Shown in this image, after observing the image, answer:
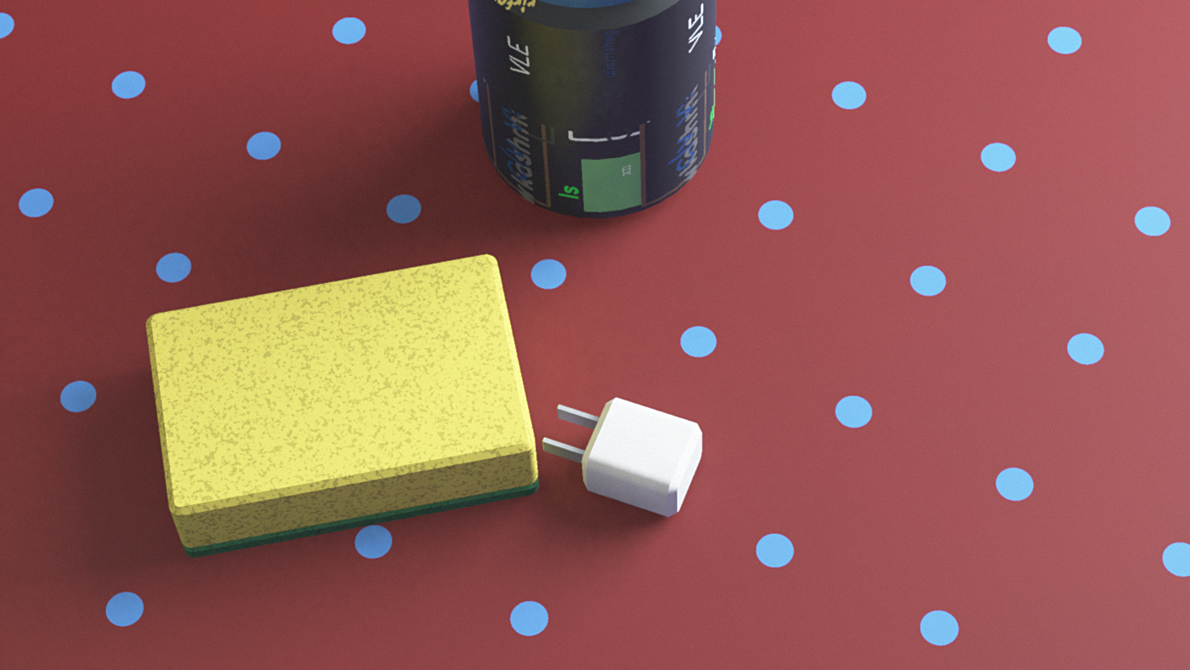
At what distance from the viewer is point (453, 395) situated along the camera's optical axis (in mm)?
815

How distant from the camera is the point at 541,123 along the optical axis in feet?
2.75

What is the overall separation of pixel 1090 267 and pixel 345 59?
0.878 ft

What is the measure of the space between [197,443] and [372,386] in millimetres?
57

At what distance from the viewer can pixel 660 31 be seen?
80.2cm

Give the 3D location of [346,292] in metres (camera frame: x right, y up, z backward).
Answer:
(-0.079, 0.013, -0.835)

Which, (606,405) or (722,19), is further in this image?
(722,19)

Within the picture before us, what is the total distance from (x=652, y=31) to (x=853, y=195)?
121mm

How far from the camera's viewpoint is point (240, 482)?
801mm

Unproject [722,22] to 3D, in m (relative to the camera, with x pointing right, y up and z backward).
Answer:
(0.045, 0.110, -0.927)

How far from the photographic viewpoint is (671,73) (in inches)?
32.46

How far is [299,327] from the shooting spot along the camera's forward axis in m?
0.83

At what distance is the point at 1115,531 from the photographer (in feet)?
2.69

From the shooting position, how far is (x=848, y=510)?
2.710 feet

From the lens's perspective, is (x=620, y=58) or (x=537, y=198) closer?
(x=620, y=58)

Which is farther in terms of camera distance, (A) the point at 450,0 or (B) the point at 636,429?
(A) the point at 450,0

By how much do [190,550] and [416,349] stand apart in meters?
0.09
